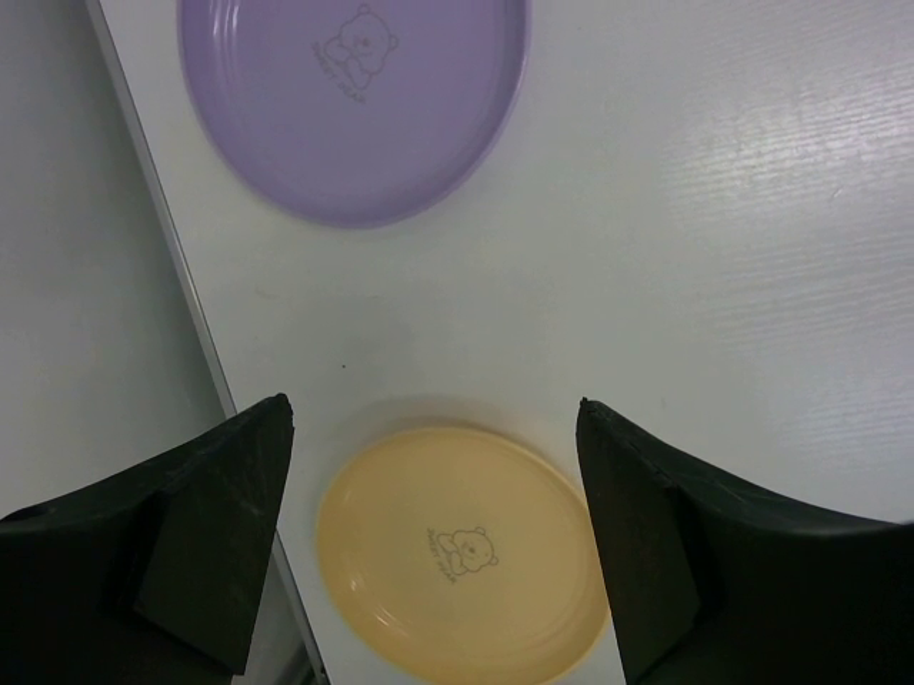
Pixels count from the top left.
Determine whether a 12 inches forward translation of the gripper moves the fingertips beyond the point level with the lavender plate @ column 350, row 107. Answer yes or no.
Yes
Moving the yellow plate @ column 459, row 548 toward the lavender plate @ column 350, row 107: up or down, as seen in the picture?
up
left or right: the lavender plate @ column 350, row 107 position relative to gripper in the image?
left
